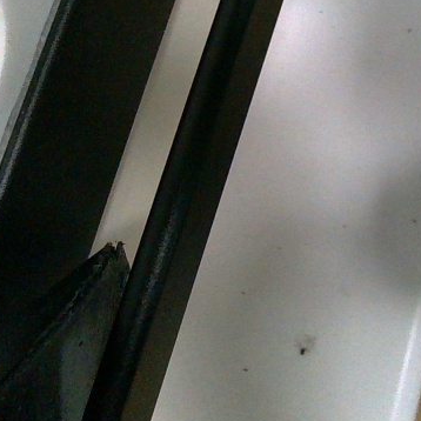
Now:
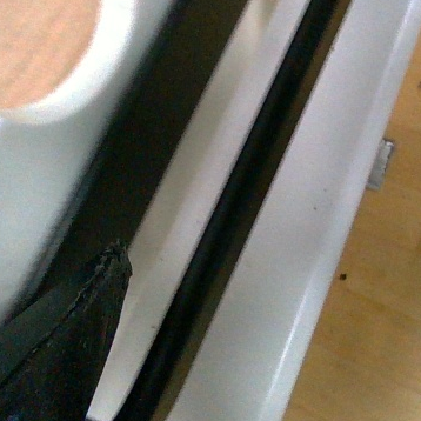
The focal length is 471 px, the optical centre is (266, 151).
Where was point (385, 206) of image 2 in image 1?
out of view
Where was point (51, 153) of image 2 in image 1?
moved
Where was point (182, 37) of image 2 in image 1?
moved
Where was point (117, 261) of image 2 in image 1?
on the gripper
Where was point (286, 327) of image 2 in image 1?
[399, 360]
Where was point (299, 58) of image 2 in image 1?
moved
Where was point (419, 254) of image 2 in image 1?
out of view
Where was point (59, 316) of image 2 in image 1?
on the gripper
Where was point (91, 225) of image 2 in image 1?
moved
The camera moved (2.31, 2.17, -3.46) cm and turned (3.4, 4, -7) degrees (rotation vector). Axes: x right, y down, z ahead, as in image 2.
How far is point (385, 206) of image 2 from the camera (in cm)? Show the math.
Match in image 1: out of view, so can't triangulate
Depth ≈ 97.8 cm
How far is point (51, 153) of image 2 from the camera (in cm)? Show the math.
Match in image 1: it moved, so can't triangulate
Depth ≈ 8.4 cm
